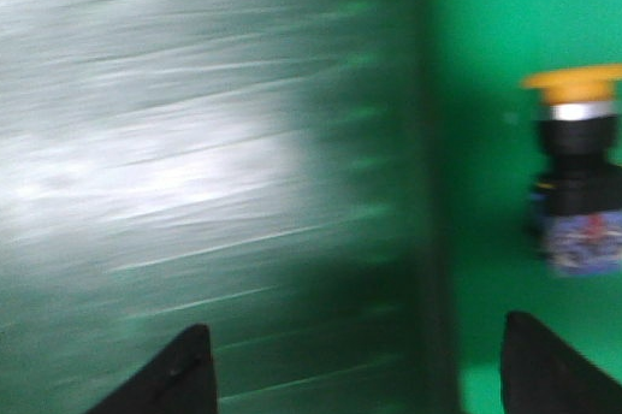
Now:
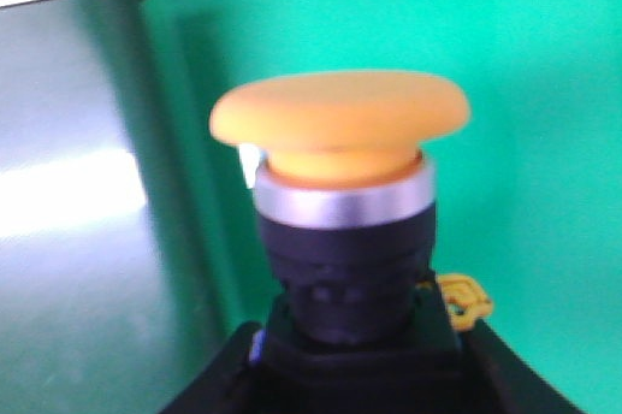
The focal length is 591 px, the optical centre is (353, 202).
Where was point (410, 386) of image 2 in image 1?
moved
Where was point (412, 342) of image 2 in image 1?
moved
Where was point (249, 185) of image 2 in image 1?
hidden
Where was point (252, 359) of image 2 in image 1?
on the gripper
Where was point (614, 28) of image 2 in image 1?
out of view
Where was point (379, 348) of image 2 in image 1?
moved
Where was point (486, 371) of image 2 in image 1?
on the gripper
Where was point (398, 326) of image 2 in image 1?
moved
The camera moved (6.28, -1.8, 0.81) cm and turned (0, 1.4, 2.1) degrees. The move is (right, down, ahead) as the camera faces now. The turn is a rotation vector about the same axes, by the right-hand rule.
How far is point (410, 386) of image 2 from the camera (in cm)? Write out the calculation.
In image 1: it moved, so can't triangulate
Depth by eye ≈ 9.4 cm
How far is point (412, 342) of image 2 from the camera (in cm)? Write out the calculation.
In image 1: it moved, so can't triangulate
Depth by eye ≈ 9.5 cm
